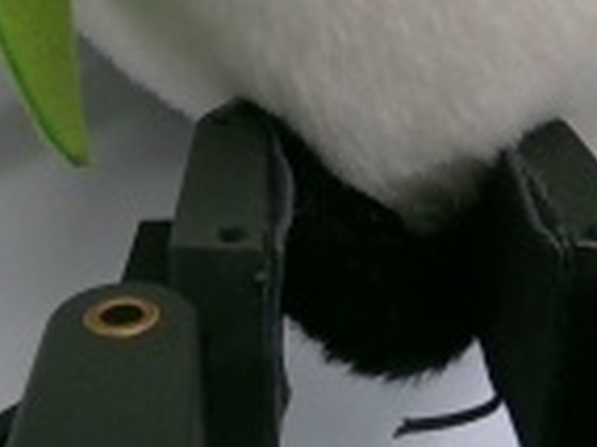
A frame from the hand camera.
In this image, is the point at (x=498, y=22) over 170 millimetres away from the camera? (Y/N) N
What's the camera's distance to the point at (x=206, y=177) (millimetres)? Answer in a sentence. In this image, the depth of the point at (x=206, y=177) is roughly 83 millimetres.
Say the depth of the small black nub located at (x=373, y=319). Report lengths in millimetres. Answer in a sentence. From the viewpoint of this photo, the small black nub located at (x=373, y=319) is 96 millimetres away.
